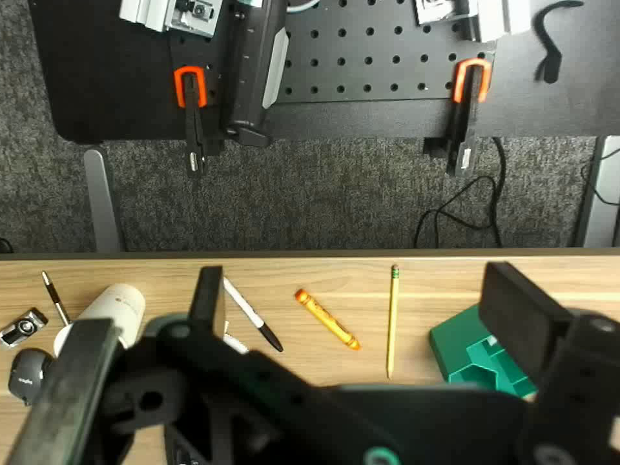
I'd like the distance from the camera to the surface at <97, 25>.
45.5 cm

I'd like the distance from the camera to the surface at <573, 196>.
133.7 cm

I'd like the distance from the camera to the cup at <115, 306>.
55.5 cm

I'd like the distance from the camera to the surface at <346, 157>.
128.9 cm

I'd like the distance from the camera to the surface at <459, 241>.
140.1 cm

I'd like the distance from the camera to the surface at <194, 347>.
10.8 cm

